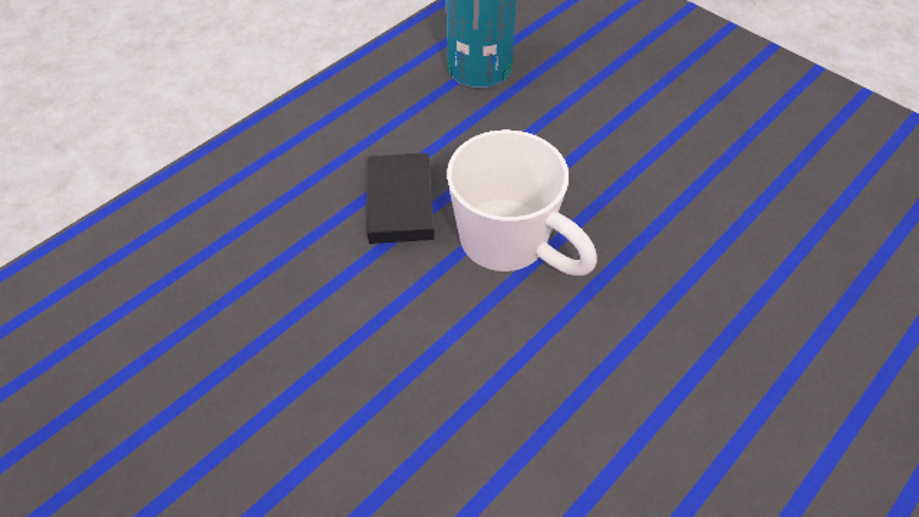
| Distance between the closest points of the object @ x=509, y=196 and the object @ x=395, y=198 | 1.6 cm |
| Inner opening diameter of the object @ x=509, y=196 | 6.9 cm |
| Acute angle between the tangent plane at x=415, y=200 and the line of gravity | 90 degrees |
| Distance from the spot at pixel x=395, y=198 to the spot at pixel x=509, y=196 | 7.9 cm |
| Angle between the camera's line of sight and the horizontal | 54 degrees |
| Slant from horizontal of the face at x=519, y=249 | 83 degrees |
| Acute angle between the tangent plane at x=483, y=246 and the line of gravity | 7 degrees |
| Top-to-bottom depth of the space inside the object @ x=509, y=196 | 5.8 cm |
